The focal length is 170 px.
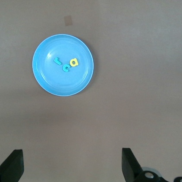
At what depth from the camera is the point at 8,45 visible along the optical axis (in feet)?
1.780

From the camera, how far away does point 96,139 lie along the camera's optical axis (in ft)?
1.993

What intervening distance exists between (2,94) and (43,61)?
19.5 cm

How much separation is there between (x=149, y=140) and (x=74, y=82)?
0.338 m

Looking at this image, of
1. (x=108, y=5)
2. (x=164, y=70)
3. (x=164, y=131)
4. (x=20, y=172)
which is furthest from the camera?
(x=164, y=131)

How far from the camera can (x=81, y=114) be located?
1.931 ft

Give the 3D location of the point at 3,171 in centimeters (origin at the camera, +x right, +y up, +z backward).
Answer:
(-6.0, -5.6, -11.2)

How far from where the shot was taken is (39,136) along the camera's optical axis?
0.608m

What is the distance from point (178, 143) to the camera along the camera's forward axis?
60.6 centimetres

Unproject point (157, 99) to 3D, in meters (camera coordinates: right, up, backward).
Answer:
(0.225, -0.028, -0.575)

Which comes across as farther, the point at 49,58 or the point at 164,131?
the point at 164,131

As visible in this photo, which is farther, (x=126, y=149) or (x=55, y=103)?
(x=55, y=103)

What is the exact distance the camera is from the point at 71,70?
1.814 ft

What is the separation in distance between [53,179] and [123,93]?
0.430 meters

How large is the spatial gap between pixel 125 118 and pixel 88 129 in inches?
5.32

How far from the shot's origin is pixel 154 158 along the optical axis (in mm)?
620

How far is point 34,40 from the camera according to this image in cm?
53.8
